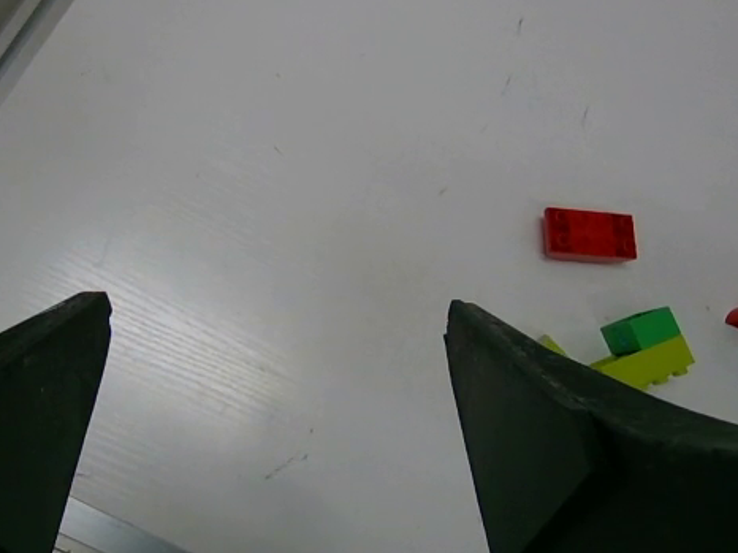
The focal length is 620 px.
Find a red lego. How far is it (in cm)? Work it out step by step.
Pixel: (575, 235)
Opposite edges: (588, 260), (591, 211)
Size in pixels = sqrt((591 - 588)^2 + (260 - 211)^2) = 49 px
True size: about 3.4 cm
Depth = focal length * true size / size in pixels = 620 * 3.4 / 49 = 43.0 cm
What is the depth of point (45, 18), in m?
0.43
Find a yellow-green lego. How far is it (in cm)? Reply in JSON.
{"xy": [642, 369], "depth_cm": 38.0}
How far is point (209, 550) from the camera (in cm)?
35.0
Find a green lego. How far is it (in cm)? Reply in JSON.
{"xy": [645, 330], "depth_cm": 38.8}
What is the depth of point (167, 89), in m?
0.42
